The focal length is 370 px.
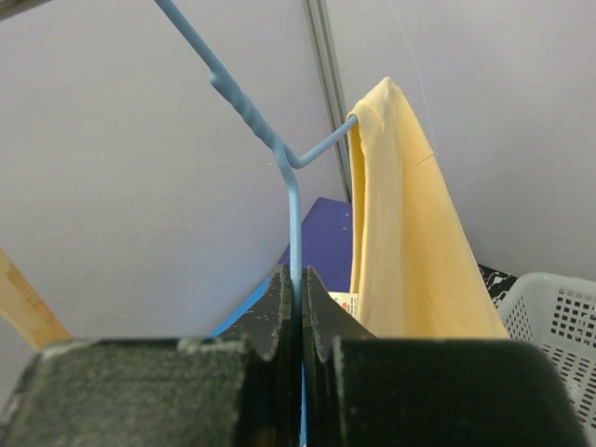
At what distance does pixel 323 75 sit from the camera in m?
0.766

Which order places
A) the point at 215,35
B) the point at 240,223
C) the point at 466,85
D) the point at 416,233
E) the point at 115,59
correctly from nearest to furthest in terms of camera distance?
the point at 416,233
the point at 115,59
the point at 466,85
the point at 215,35
the point at 240,223

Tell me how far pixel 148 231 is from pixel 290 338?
61.7 centimetres

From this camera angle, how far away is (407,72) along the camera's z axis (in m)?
0.640

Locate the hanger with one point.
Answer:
(291, 191)

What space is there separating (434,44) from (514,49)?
4.86 inches

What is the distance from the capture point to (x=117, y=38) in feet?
1.739

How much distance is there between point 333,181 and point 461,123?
33.6cm

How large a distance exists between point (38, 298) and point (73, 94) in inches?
13.79

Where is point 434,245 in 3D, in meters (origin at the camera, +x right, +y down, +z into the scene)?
(0.079, 0.011, 0.217)

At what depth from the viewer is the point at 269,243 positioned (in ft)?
2.653

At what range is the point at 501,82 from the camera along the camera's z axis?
532mm

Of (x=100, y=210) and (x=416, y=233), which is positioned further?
(x=100, y=210)

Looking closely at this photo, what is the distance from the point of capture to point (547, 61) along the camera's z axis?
477mm

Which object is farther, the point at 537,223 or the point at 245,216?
the point at 245,216

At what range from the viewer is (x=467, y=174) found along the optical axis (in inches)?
25.96

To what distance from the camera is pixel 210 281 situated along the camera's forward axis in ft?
2.428

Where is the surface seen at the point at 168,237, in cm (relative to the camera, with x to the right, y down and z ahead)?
(-24.2, 1.9, 66.1)
